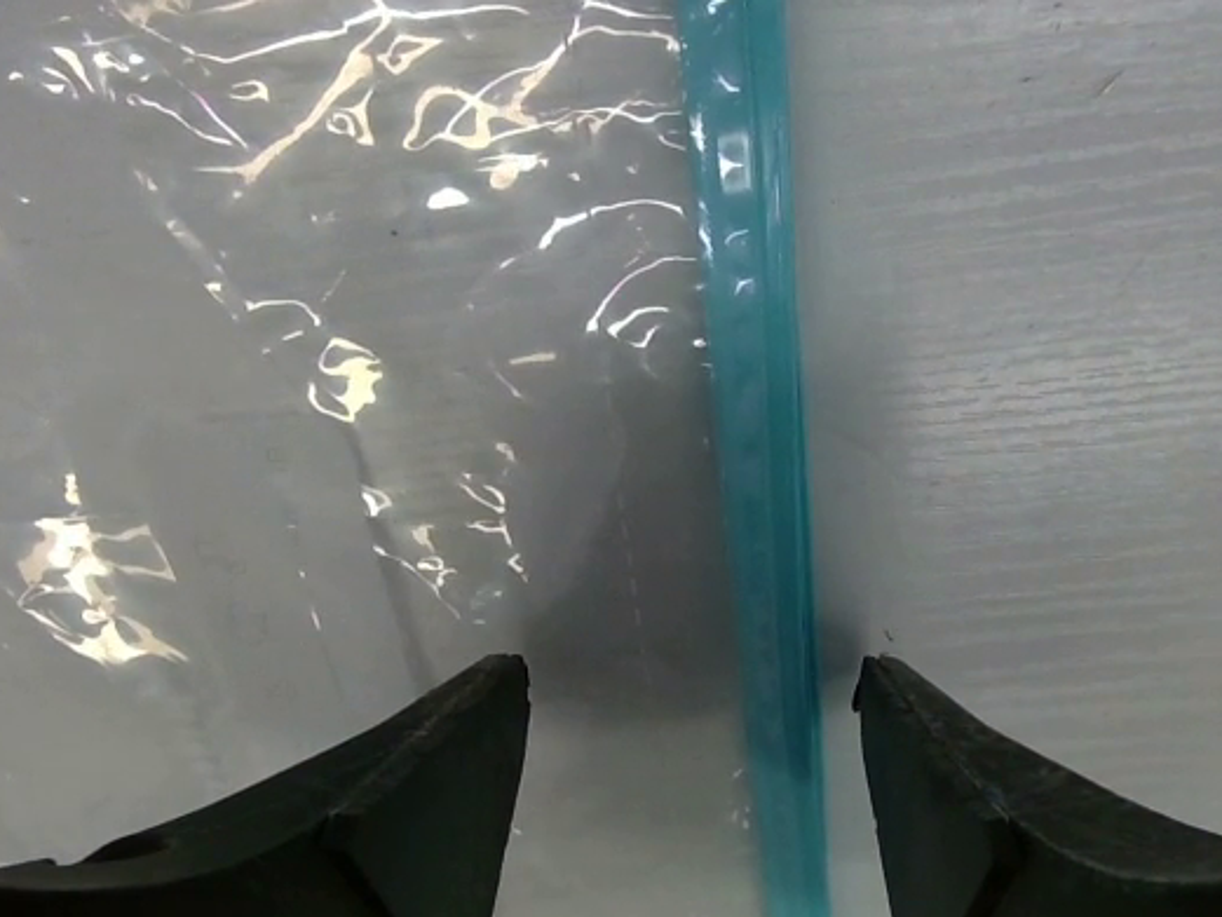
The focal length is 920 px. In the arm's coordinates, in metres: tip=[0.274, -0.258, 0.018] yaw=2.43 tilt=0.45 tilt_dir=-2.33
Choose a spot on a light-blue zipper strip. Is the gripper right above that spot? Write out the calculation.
Light-blue zipper strip: at (775, 592)
Where the gripper would land: (691, 659)
Offset right in the image ≈ 0.014 m
Offset up in the image ≈ 0.013 m
Image right, in the arm's axes = (cos(yaw), sin(yaw)) = (cos(2.43), sin(2.43)) = (-0.757, 0.653)
Image up, in the arm's axes = (-sin(yaw), cos(yaw)) = (-0.653, -0.757)
Move = offset right × image right + offset up × image up = 0.014 × (-0.757, 0.653) + 0.013 × (-0.653, -0.757) = (-0.019, -0.001) m
New position = tip + move = (0.274, -0.258) + (-0.019, -0.001) = (0.255, -0.259) m
Length of the move = √((-0.019)² + (-0.001)²) = 0.019 m
Lined up (within 0.02 m)? 0.019 < 0.02, so yes
